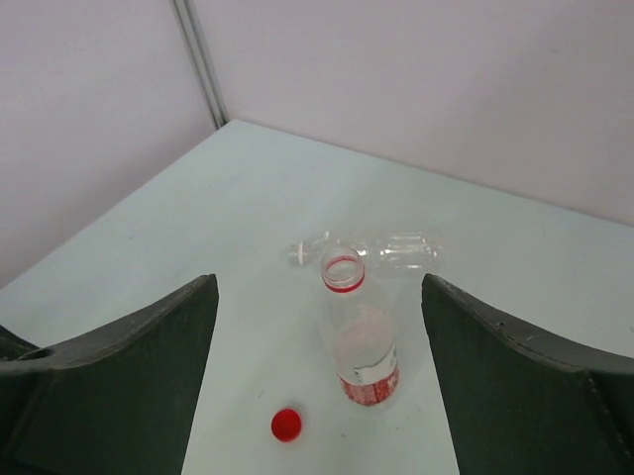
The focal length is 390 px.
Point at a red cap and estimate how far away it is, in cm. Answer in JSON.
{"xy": [287, 421], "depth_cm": 41.4}
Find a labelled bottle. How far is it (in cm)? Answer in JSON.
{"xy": [358, 324], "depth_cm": 30.2}
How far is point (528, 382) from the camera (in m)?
0.07
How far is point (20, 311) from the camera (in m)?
0.57
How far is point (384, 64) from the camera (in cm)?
60.3
